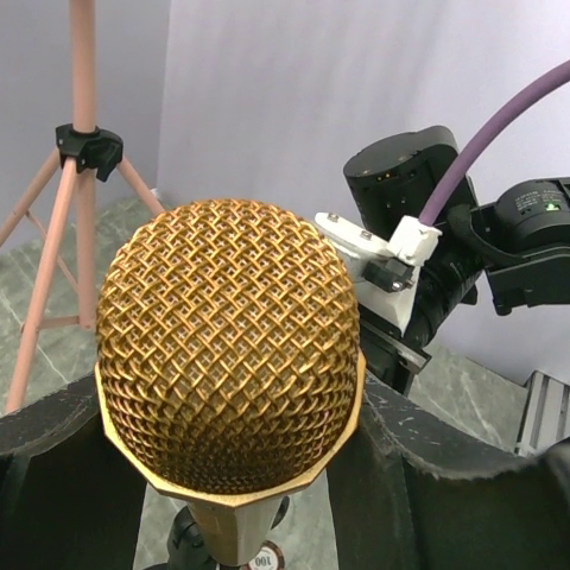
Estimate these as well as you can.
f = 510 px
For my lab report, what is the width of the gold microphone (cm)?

4.9 centimeters

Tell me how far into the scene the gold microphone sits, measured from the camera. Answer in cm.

7.7 centimeters

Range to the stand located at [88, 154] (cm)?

44.7 centimeters

